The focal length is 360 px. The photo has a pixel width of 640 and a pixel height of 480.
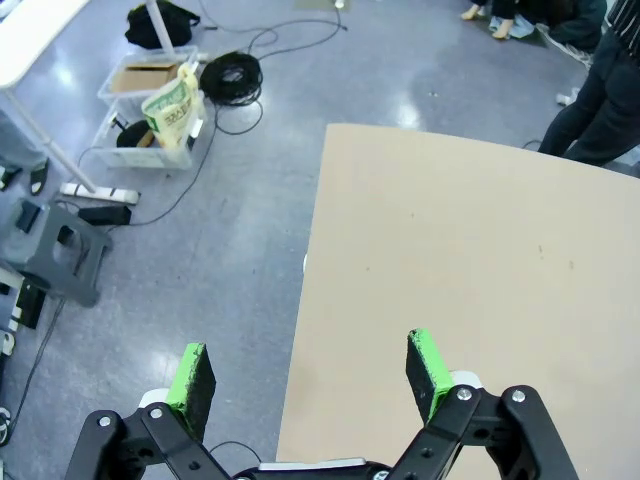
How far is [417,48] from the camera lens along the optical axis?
1.896 meters

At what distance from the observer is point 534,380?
38.0 centimetres

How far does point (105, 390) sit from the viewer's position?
1.297 m

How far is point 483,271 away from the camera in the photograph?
0.439m

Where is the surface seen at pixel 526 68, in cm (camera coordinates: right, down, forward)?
(129.8, -110.9, 182.9)

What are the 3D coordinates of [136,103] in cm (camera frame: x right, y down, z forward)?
(-98.5, -76.2, 167.8)

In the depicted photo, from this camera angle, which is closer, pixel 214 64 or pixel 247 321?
pixel 247 321

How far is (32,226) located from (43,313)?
1.982 ft

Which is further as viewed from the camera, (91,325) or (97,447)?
(91,325)

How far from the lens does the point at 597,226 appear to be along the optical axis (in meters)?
0.452

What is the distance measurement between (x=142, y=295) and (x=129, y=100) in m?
1.044

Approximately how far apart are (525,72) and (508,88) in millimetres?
260

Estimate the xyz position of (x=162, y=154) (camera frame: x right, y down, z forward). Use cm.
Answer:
(-73.6, -42.5, 155.7)

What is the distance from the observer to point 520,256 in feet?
1.454

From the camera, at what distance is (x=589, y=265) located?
0.431 metres

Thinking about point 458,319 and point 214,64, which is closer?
point 458,319

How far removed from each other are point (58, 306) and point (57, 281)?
352 millimetres

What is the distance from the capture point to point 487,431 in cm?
9.0

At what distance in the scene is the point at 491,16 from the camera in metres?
2.016

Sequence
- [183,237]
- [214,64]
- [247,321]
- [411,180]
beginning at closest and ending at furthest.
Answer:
[411,180], [247,321], [183,237], [214,64]

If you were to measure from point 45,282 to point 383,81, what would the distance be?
6.408ft

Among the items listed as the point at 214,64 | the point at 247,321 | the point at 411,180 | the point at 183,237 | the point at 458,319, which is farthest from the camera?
the point at 214,64

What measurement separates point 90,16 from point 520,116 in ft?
12.305
